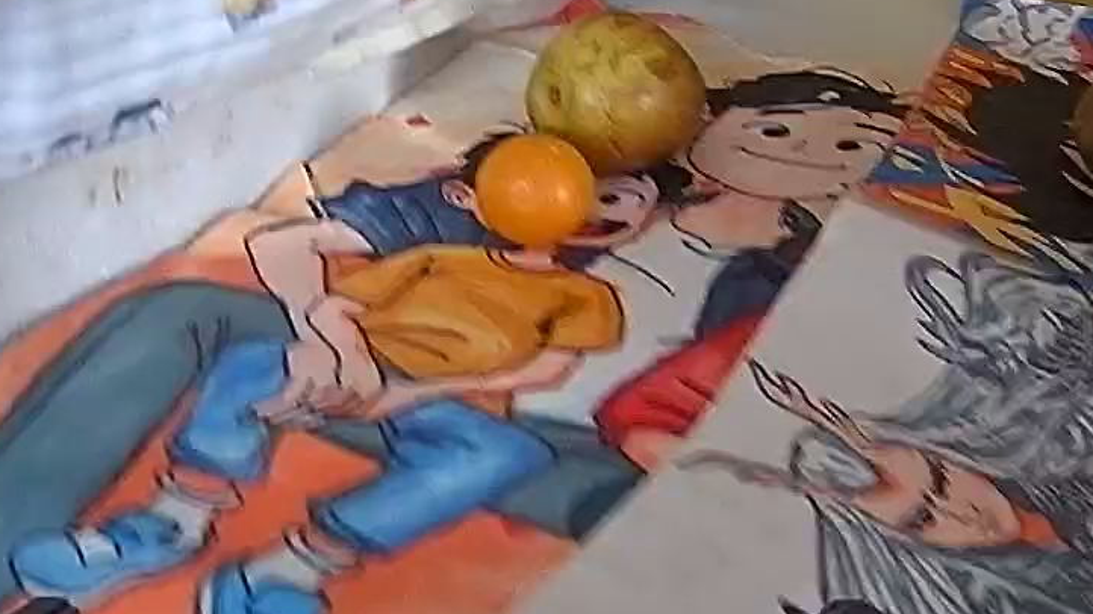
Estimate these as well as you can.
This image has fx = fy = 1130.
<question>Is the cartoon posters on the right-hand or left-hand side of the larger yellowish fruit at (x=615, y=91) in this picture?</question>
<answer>left</answer>
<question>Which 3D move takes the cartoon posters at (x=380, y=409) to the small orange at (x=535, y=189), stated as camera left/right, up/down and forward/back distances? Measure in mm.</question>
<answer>right by 40 millimetres / up by 59 millimetres / forward by 56 millimetres</answer>
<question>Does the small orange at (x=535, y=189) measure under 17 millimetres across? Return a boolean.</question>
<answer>false</answer>
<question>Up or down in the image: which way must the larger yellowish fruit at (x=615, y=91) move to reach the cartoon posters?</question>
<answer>down</answer>
